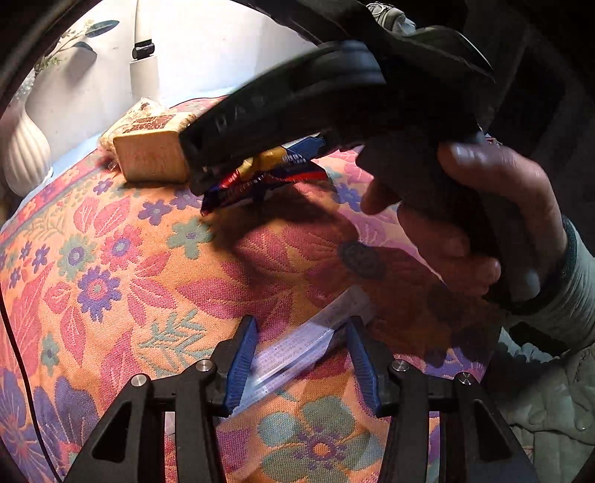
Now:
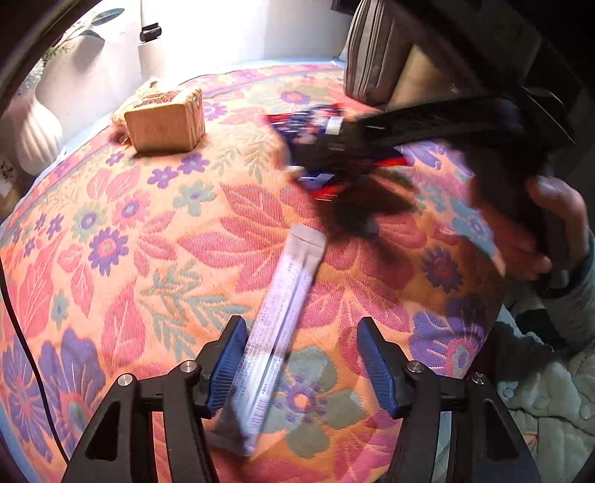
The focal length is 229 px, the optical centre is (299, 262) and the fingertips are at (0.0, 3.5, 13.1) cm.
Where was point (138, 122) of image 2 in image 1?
[128, 148]
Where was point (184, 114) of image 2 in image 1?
[177, 143]
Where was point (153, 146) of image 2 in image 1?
[143, 176]
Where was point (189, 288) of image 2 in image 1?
[192, 340]
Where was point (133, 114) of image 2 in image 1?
[123, 140]
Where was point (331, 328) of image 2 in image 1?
[347, 376]
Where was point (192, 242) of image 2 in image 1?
[192, 289]
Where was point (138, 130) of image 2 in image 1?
[128, 157]
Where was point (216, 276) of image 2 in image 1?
[221, 327]
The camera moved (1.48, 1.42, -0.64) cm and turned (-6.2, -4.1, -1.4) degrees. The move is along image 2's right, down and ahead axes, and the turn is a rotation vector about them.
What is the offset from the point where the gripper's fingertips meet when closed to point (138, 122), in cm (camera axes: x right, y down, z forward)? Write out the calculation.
Match in image 1: (128, 148)
Lens distortion: too large to triangulate
Depth by eye ≈ 14.0 cm
Right of the camera ≈ -14.6 cm
Down from the camera ≈ -12.8 cm
From the fingertips = (right, down, depth) - fingertips = (-14.6, -12.8, 14.0) - (0.0, 3.5, 13.1) = (-14.6, -16.3, 0.9) cm
Between the fingers? no
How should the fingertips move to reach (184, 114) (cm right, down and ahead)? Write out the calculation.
Match in image 1: (177, 143)
Lens distortion: too large to triangulate
Depth by eye ≈ 14.8 cm
Right of the camera ≈ -9.8 cm
Down from the camera ≈ -12.7 cm
From the fingertips = (right, down, depth) - fingertips = (-9.8, -12.7, 14.8) - (0.0, 3.5, 13.1) = (-9.8, -16.2, 1.7) cm
Between the fingers? no
